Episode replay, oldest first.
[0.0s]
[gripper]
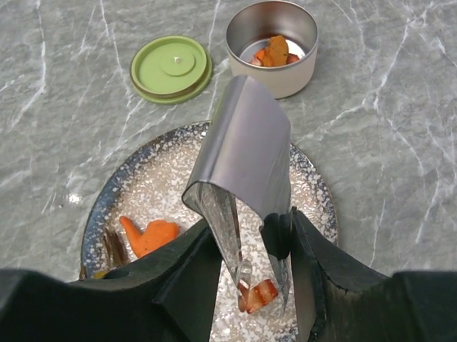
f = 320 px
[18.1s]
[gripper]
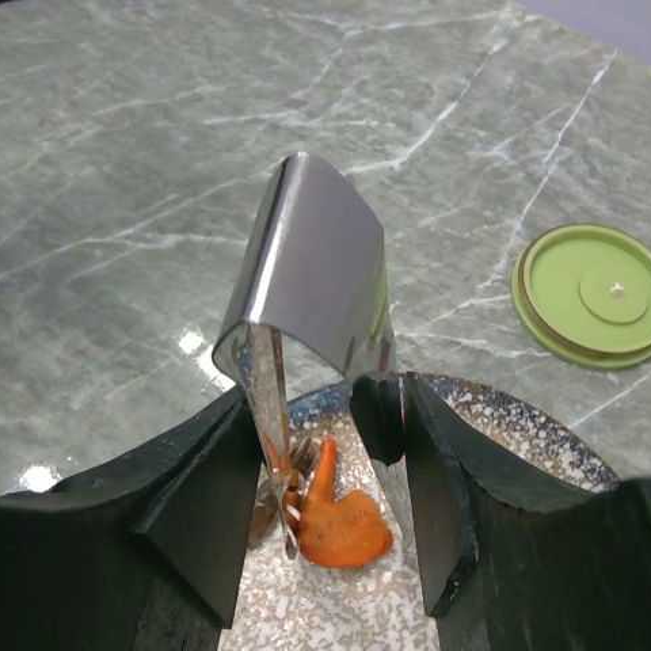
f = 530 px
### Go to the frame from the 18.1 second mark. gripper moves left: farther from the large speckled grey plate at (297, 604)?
no

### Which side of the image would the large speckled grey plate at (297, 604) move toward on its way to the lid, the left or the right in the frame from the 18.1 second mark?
right

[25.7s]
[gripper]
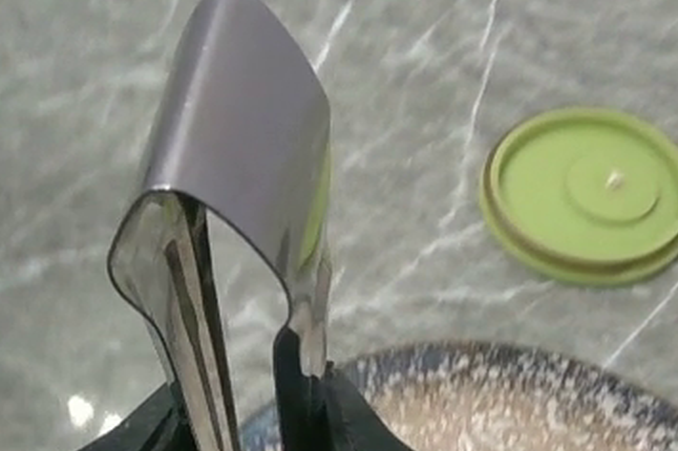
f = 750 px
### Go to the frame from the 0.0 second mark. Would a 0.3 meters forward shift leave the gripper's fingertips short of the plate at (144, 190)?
no

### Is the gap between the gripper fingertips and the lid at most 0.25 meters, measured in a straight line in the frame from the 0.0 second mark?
no

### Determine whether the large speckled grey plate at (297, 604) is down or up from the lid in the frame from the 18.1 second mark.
down

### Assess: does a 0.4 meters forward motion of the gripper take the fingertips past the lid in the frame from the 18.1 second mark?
yes

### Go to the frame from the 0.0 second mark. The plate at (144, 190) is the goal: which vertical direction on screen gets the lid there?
down

